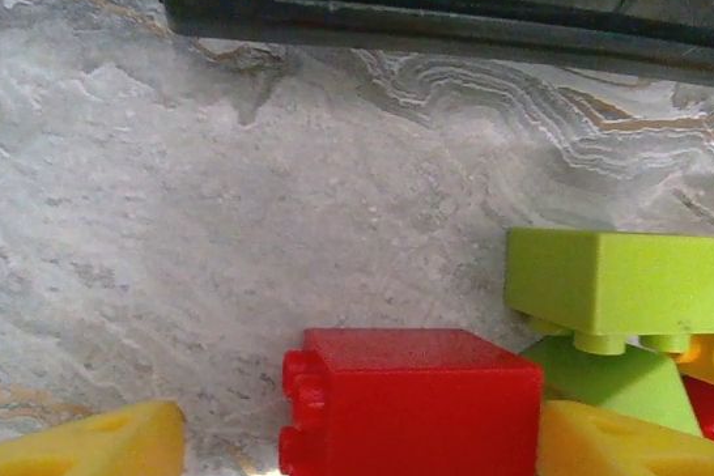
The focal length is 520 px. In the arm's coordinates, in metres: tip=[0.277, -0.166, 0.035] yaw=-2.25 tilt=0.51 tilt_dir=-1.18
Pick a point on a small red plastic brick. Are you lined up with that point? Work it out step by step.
Small red plastic brick: at (417, 433)
Where the gripper would land: (358, 430)
Gap right in the image ≈ 0.007 m
Gap up in the image ≈ 0.003 m
Image right, in the arm's axes = (cos(yaw), sin(yaw)) = (cos(-2.25), sin(-2.25)) = (-0.628, -0.778)
Image up, in the arm's axes = (-sin(yaw), cos(yaw)) = (0.778, -0.628)
Move = gap right × image right + gap up × image up = 0.007 × (-0.628, -0.778) + 0.003 × (0.778, -0.628) = (-0.002, -0.007) m
Target = tip + move = (0.277, -0.166) + (-0.002, -0.007) = (0.275, -0.173) m
Distance to move = √((-0.002)² + (-0.007)²) = 0.007 m
Lined up (within 0.02 m)? 0.007 < 0.02, so yes
